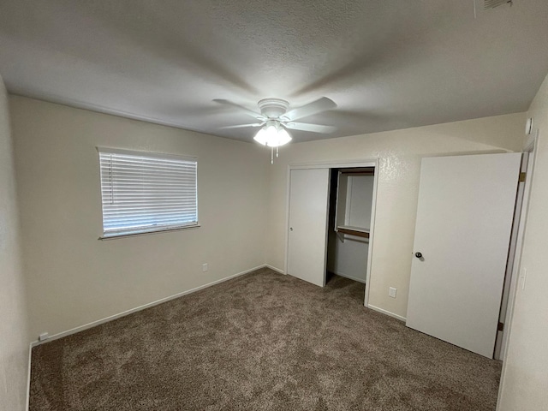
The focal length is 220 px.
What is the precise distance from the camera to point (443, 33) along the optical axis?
1005mm

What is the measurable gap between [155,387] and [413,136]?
350 cm

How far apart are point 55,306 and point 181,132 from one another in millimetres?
2326

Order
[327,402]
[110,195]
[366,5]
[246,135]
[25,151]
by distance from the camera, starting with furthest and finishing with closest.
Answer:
[246,135] > [110,195] > [25,151] > [327,402] > [366,5]

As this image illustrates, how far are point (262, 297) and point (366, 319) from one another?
4.55ft

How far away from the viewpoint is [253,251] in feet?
13.5

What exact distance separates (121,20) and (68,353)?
2.72 meters

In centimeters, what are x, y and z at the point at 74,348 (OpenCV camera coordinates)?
(-190, 136, 212)

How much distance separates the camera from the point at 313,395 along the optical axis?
1708mm

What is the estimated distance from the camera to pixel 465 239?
87.7 inches

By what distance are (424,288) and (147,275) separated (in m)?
3.31

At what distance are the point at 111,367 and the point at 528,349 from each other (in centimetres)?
288

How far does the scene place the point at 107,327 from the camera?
7.98ft

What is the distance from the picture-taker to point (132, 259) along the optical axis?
8.78 feet

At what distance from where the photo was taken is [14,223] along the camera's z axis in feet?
5.71

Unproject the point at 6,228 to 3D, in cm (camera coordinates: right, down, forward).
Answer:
(-170, 14, 141)

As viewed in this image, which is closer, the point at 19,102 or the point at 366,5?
the point at 366,5

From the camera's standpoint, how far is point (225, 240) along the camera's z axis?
3666 millimetres

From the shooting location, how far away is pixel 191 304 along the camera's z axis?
297 centimetres

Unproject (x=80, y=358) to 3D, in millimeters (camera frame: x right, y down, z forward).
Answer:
(-1737, 1375, 2000)

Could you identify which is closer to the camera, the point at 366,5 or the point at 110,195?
the point at 366,5

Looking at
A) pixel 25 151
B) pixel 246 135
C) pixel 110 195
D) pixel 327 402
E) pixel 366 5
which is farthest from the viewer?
pixel 246 135
